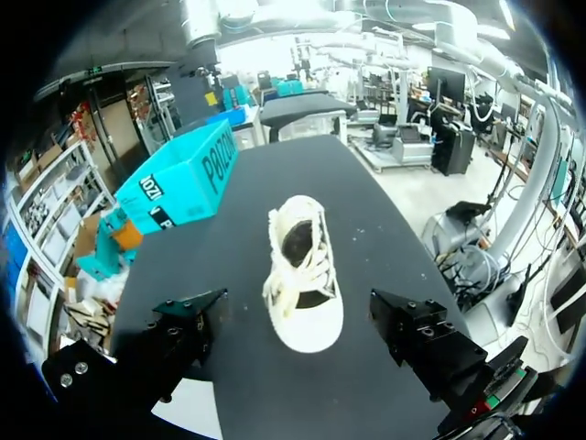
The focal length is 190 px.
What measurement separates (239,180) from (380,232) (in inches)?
16.63

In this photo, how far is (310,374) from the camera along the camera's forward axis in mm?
190

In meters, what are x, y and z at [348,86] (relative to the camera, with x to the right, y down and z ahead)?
(1.027, -2.867, 3.154)

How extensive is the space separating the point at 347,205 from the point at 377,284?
0.190 metres

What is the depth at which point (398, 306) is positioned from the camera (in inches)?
2.94

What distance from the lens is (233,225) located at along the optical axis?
16.25 inches

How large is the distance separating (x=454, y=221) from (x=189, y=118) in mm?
2189

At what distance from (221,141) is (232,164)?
10.5 centimetres

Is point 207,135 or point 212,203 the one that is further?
point 207,135

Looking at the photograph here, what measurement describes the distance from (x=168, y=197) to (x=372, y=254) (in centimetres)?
45.5

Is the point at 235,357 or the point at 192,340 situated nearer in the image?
the point at 192,340

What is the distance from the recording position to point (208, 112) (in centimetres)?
141.1

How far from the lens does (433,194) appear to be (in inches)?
58.14

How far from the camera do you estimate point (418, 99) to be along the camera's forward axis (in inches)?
63.57

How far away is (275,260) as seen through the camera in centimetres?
22.9

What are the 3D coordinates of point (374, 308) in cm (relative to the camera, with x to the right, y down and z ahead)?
(4.2, 4.6, 9.5)

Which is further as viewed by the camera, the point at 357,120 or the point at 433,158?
the point at 357,120

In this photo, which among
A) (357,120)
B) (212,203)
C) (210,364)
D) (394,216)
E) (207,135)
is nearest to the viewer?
(210,364)

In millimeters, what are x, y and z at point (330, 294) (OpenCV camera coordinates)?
(37, 80, 214)

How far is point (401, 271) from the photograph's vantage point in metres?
0.273

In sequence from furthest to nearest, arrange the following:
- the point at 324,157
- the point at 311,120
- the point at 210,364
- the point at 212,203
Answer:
the point at 311,120 > the point at 324,157 > the point at 212,203 > the point at 210,364

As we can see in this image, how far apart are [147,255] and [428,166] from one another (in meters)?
2.493

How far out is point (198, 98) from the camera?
1293 mm
